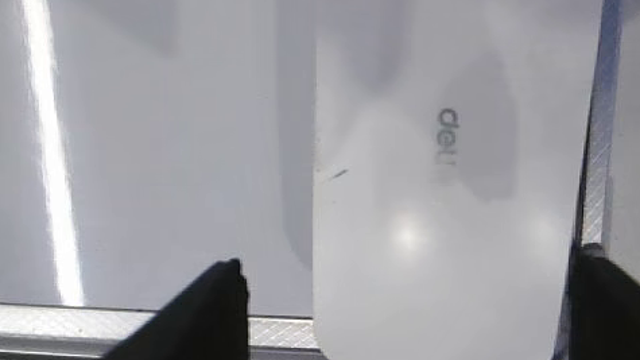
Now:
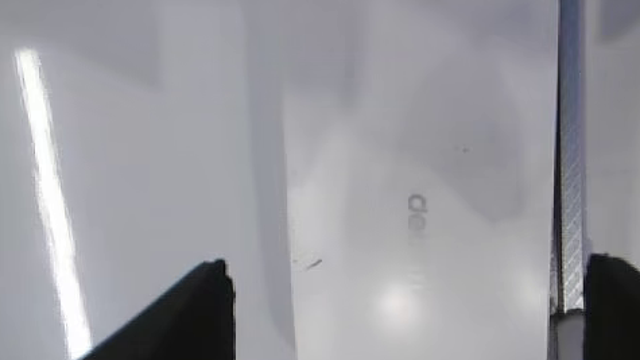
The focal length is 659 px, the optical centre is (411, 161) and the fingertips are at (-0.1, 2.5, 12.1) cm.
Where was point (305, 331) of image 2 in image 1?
[324, 244]
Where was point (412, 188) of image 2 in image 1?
[444, 105]
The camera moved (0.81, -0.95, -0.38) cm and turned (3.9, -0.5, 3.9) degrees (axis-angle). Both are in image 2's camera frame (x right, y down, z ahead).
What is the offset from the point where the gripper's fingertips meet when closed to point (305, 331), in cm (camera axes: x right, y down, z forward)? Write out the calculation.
Same point in image 1: (324, 244)
Lens distortion: small
With the camera's turn undone = (324, 244) rotated by (-3.9, 0.5, -3.9) degrees = (336, 296)
Disparity in y = 296 − 331 = -35 px
Pixels from centre = 296 − 161 = 135 px
Depth = (focal length × move down − pixels from centre × move ahead) ÷ disparity = (659 × (-0.95) − 135 × (-0.38)) ÷ (-35) = (-626.05 − (-51.3)) ÷ (-35) = -574.75 ÷ (-35) = 16.4 cm
Right of the camera = (x − centre x) × depth ÷ focal length = (305 − 411) × 16.4 ÷ 659 = -2.6 cm
Down from the camera = (y − centre y) × depth ÷ focal length = (331 − 161) × 16.4 ÷ 659 = 4.2 cm
Offset = (right, down, depth) − fingertips = (-2.6, 4.2, 16.4) − (-0.1, 2.5, 12.1) = (-2.5, 1.7, 4.3) cm
Between the fingers? no
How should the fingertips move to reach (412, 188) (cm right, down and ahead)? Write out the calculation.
Same point in image 1: (444, 105)
Lens distortion: small
With the camera's turn undone = (444, 105) rotated by (-3.9, 0.5, -3.9) degrees = (447, 148)
Disparity in y = 148 − 188 = -40 px
Pixels from centre = 148 − 161 = -13 px
Depth = (focal length × move down − pixels from centre × move ahead) ÷ disparity = (659 × (-0.95) − (-13) × (-0.38)) ÷ (-40) = (-626.05 − 4.94) ÷ (-40) = -630.99 ÷ (-40) = 15.8 cm
Right of the camera = (x − centre x) × depth ÷ focal length = (412 − 411) × 15.8 ÷ 659 = 0.0 cm
Down from the camera = (y − centre y) × depth ÷ focal length = (188 − 161) × 15.8 ÷ 659 = 0.6 cm
Offset = (right, down, depth) − fingertips = (0.0, 0.6, 15.8) − (-0.1, 2.5, 12.1) = (0.1, -1.9, 3.7) cm
Between the fingers? no
